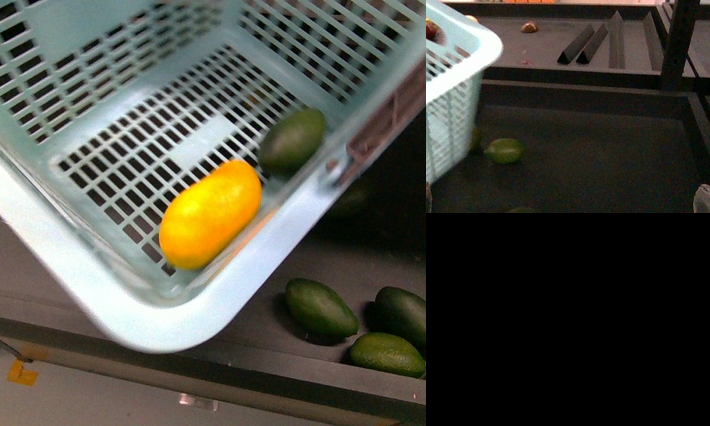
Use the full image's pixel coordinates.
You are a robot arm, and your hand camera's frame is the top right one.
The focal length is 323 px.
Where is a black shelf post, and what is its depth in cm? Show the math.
Position in the image: (685, 6)
Opposite edges: (675, 3), (697, 8)
Span in the image = √((697 - 675)² + (8 - 3)²) = 23 px
True span ≈ 4.9 cm
Depth = focal length · true span / span in the image = 323 · 4.9 / 23 = 68.8 cm
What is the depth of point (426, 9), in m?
0.35
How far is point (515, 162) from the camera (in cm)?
71.8
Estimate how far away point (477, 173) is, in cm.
69.1
